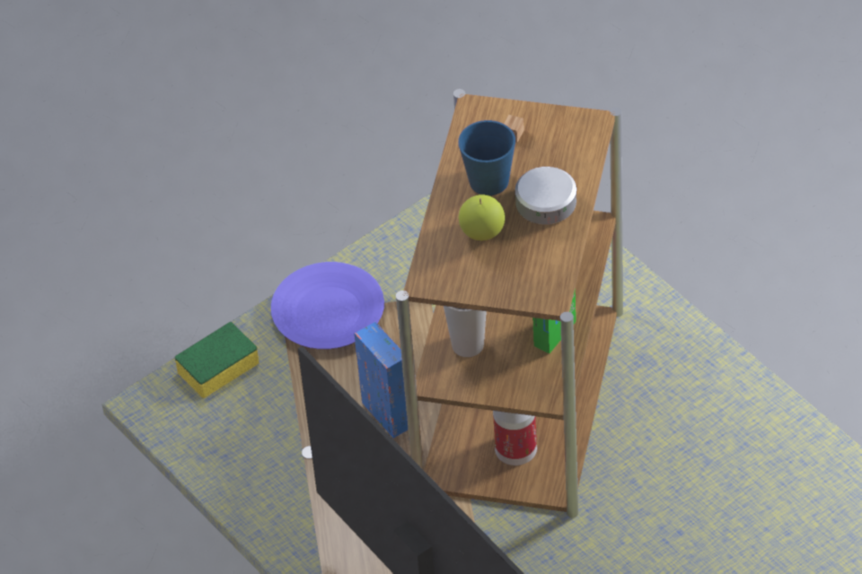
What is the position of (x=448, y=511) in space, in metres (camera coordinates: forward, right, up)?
(4.149, 0.023, -0.296)

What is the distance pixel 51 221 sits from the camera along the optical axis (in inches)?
233.28

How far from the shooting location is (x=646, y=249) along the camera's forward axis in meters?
5.80

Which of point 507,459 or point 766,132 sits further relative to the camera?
point 766,132

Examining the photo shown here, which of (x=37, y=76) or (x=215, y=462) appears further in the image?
(x=37, y=76)

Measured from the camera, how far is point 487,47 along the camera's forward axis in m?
6.16

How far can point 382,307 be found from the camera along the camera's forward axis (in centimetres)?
488.8

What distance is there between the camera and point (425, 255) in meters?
4.38

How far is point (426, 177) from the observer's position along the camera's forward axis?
5.95m

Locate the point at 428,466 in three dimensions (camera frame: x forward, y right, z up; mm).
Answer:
(4693, -3, -268)

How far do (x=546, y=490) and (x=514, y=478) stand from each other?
0.173ft

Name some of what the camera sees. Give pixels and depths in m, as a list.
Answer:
- sponge (216, 360): 4.811 m
- can (545, 195): 4.392 m

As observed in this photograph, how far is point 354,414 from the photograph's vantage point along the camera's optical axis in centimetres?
426.3

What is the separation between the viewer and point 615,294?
483.7cm

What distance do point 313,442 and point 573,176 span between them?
527 mm

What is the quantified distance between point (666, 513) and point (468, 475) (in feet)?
0.98

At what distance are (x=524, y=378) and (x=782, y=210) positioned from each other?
1.46m

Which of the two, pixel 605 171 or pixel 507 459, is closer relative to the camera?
pixel 507 459
